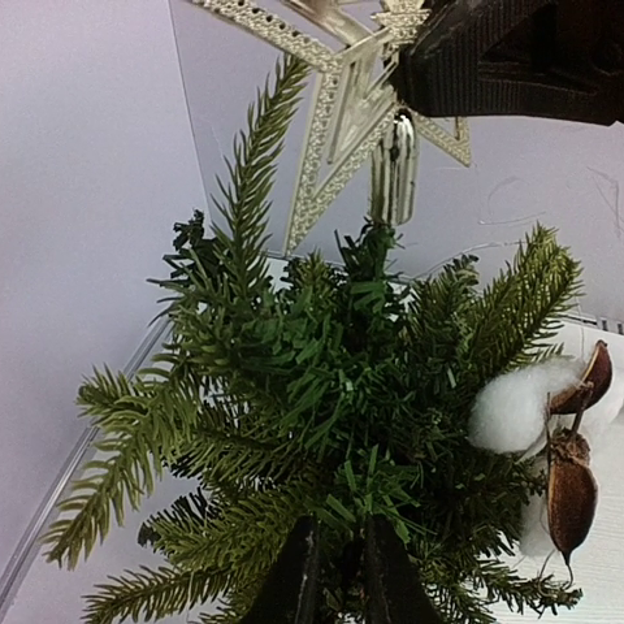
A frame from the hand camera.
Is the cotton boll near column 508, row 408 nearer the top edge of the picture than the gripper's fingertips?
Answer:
Yes.
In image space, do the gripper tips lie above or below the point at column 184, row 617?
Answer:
The gripper tips appear above the point at column 184, row 617 in the picture.
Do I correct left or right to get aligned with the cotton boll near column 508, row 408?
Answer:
Right, I think.
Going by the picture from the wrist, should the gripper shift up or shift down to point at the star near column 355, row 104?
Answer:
That's a move up.
